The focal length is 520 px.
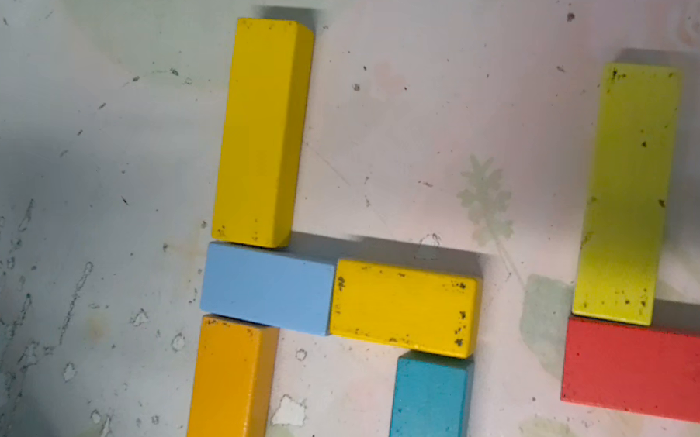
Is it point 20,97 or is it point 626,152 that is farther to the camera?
point 20,97

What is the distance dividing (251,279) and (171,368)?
0.07 metres

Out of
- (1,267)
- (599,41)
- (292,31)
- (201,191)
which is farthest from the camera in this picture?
(1,267)

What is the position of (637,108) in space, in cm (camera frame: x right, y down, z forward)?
(10.6, -3.8, 17.5)

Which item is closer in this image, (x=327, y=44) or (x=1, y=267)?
(x=327, y=44)

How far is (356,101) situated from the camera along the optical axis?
0.779 feet

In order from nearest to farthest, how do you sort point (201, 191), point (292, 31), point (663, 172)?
1. point (663, 172)
2. point (292, 31)
3. point (201, 191)

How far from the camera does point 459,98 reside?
8.59 inches

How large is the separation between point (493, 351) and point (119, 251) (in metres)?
0.19

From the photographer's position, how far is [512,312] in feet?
0.67

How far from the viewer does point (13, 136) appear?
1.047 ft

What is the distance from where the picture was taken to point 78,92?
0.993 ft

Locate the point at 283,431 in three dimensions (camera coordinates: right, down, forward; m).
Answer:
(-0.027, 0.090, 0.246)

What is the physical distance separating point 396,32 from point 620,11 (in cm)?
9.4

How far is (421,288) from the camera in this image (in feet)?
0.68

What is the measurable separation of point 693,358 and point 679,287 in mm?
27

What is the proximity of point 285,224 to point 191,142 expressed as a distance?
0.216 feet

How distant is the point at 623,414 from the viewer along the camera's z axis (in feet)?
0.61

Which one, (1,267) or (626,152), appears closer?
(626,152)

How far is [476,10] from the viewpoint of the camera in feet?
0.71

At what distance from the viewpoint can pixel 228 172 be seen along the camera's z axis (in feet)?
0.80

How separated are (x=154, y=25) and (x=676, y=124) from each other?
0.24m

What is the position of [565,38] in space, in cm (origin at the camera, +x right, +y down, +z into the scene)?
(8.8, -6.9, 20.0)
